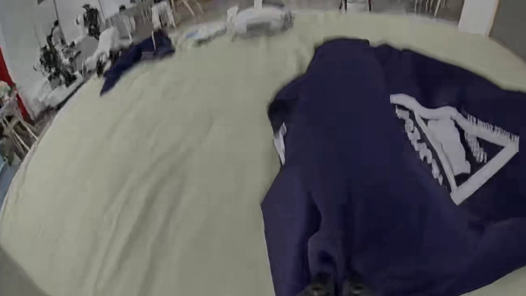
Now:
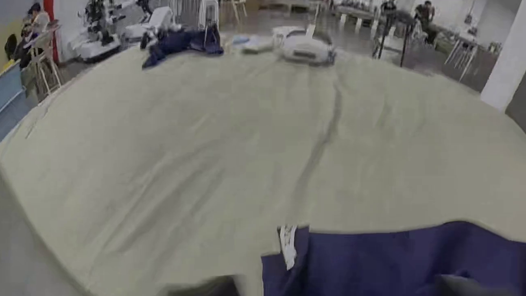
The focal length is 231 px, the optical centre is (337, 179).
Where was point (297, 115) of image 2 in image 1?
[257, 88]
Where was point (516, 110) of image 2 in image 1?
[499, 32]
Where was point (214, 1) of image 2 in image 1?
[164, 5]
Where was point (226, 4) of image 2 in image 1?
[178, 4]
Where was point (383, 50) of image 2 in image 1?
[348, 4]
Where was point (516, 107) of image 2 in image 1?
[499, 28]
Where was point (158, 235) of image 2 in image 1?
[141, 257]
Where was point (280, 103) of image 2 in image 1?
[238, 82]
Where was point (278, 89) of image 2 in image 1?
[235, 69]
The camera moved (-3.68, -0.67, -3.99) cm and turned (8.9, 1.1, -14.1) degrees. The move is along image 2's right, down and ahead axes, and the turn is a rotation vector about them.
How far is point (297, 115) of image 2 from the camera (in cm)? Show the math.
In image 1: (257, 88)
Lens distortion: too large to triangulate
Estimated depth ≈ 45.1 cm
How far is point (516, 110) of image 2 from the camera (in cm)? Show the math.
In image 1: (499, 32)
Lens distortion: too large to triangulate
Estimated depth ≈ 91.2 cm
